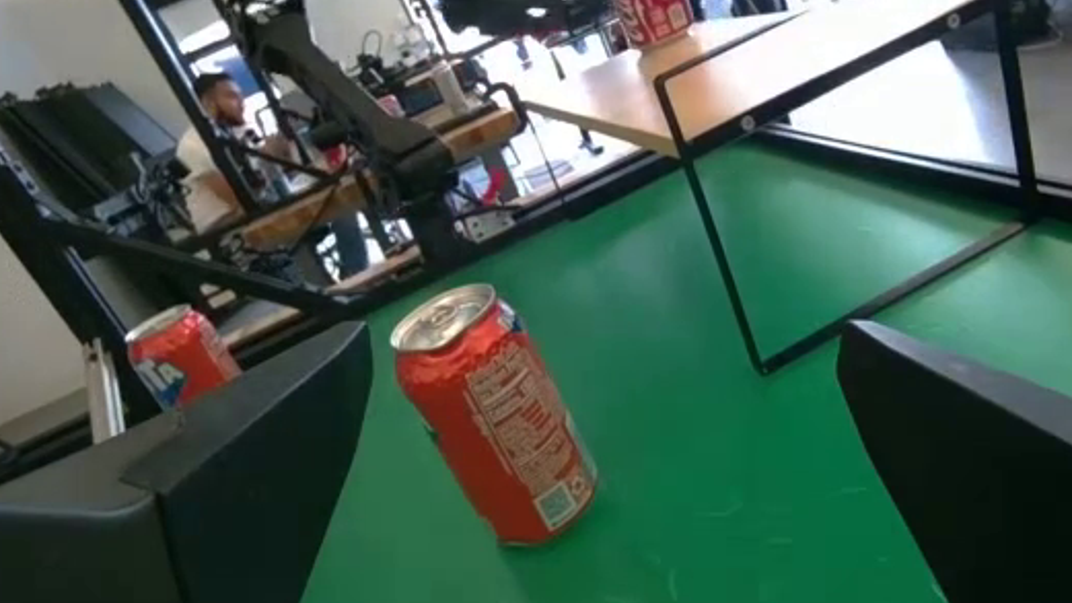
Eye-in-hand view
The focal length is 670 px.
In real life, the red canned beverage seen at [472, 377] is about 13.2 cm long.
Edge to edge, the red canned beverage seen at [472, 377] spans 6.2 cm.
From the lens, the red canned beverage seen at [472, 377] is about 30.1 cm away.
